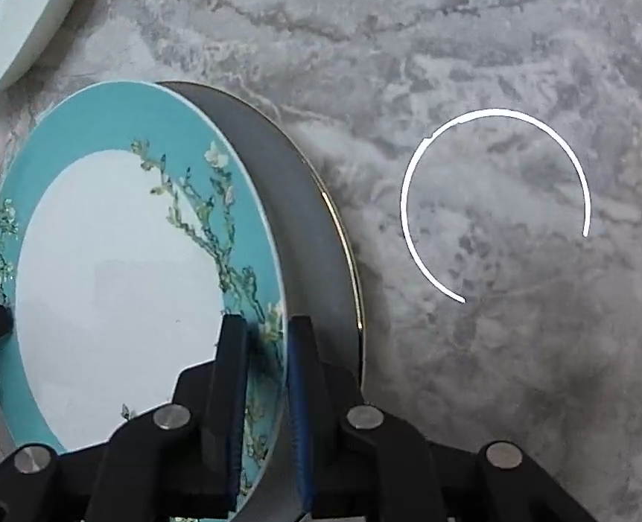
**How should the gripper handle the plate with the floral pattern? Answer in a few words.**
Grip the rim gently and firmly.

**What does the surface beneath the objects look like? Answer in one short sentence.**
It is a grey, marbled surface with a stone-like pattern.

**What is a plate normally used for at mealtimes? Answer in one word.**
Eating

**Could you estimate how far the held turquoise plate located at x=120, y=287 is from the camera? I need it in centimeters. Just the number.**
17

**Is the spot at x=13, y=76 farther from the camera than the spot at x=137, y=327, or is it the other way around?**
spot at x=13, y=76

